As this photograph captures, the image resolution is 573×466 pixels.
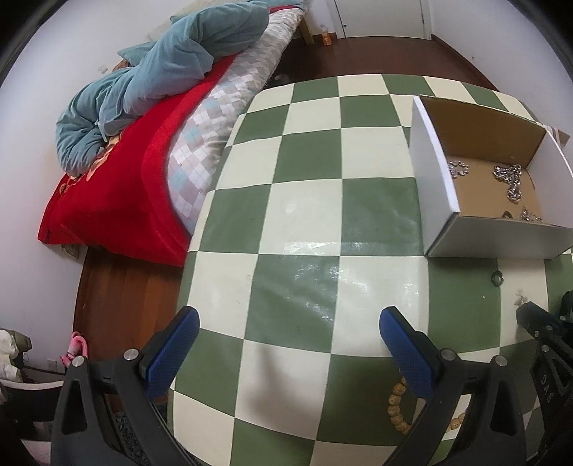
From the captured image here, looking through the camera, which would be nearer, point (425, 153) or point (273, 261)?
point (425, 153)

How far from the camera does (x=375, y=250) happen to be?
0.562 feet

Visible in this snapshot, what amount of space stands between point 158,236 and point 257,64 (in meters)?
0.499

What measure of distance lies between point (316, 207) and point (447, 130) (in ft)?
0.519

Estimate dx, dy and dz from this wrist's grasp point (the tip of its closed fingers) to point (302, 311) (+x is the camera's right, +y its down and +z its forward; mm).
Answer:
(11, 20, 41)

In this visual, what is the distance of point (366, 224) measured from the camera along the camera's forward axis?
7.19 inches

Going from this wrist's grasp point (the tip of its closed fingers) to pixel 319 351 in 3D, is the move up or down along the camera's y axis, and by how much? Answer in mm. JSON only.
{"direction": "down", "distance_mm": 49}

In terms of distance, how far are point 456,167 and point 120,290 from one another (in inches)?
52.30

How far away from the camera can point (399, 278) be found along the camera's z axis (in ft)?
0.514

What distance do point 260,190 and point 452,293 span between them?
21.2 cm

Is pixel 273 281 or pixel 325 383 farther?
pixel 273 281

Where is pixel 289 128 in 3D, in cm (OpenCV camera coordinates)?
(0.2, -15.1, 26.2)

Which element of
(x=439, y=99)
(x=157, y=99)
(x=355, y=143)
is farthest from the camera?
(x=157, y=99)

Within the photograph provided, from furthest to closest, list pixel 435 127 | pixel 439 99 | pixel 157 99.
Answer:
1. pixel 157 99
2. pixel 435 127
3. pixel 439 99

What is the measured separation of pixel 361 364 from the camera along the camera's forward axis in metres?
0.141

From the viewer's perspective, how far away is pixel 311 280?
180mm

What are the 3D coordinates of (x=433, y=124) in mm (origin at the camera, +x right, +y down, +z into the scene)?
(138, -112, 151)

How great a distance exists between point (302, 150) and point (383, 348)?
0.219 m

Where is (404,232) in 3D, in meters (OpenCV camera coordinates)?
(0.099, -0.010, 0.168)

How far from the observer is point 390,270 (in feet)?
0.529

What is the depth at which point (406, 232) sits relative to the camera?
168mm

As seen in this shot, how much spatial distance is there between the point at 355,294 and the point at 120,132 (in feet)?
2.694

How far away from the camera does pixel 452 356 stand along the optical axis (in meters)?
0.060

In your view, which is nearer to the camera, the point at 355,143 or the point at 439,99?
the point at 439,99

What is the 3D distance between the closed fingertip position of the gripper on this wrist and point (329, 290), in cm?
5.3

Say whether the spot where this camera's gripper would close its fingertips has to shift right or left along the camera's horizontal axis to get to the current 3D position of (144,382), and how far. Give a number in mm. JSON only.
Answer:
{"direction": "left", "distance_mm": 52}

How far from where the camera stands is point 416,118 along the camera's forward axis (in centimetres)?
14.0
